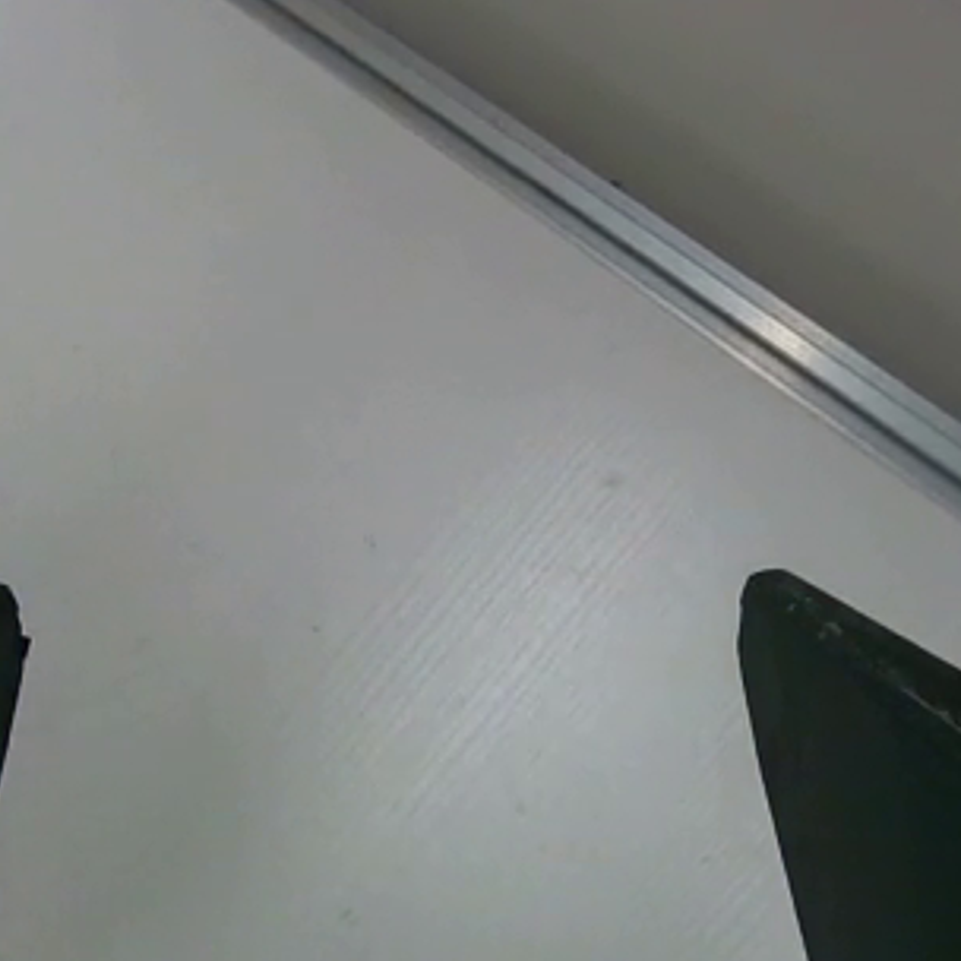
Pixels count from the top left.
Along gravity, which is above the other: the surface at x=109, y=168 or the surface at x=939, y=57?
surface at x=939, y=57
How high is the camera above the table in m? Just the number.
0.440
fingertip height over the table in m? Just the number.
0.296
